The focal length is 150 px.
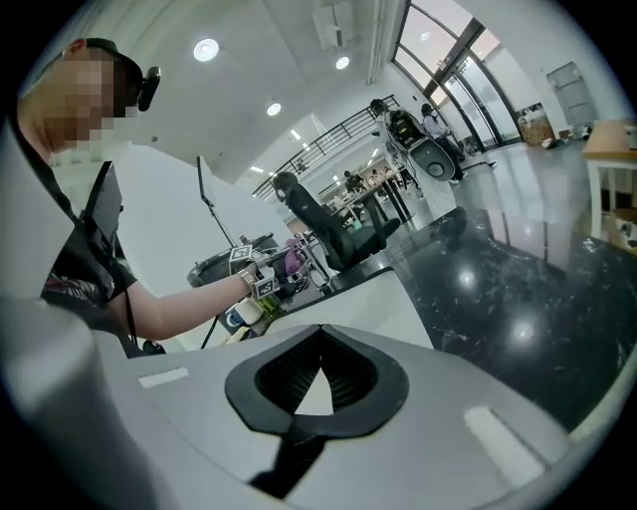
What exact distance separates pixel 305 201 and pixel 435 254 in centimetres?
76.9

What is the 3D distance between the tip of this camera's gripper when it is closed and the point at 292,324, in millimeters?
375

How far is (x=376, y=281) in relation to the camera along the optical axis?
0.365 meters

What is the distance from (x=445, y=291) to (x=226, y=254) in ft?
4.959

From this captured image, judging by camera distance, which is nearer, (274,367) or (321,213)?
(274,367)

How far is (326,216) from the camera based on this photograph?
2.970 ft

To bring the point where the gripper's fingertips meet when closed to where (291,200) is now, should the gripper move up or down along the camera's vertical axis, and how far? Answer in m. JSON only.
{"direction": "up", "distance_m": 0.388}

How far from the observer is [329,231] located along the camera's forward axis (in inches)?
40.14

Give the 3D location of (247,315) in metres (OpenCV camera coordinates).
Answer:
(-0.293, 0.259, 0.544)

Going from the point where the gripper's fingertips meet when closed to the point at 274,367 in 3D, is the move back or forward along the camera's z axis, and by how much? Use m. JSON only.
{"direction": "back", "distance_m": 0.050}

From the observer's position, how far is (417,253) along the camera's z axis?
0.328m

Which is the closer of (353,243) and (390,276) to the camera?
(390,276)

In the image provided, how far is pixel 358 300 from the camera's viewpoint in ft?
1.122

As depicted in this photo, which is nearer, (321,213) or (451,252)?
(451,252)

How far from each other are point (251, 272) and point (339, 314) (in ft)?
0.815

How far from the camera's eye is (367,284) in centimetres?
37.9

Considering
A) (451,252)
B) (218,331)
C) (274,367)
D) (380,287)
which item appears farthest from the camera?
(218,331)

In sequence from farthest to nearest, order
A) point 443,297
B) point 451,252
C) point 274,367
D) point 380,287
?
point 380,287
point 451,252
point 443,297
point 274,367

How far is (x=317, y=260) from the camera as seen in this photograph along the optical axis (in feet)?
1.571

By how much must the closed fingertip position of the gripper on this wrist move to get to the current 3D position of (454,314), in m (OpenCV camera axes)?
(0.182, 0.030, 0.043)

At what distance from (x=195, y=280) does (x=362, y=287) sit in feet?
4.472

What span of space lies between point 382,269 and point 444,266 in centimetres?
15.9

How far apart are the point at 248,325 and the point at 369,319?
52.8 cm

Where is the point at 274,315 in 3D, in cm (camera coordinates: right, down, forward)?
(-17.3, 24.1, 52.5)

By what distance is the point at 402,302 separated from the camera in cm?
24.1

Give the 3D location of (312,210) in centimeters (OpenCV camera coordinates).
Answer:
(-5.2, -25.1, 92.2)

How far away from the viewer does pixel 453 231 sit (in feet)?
0.955
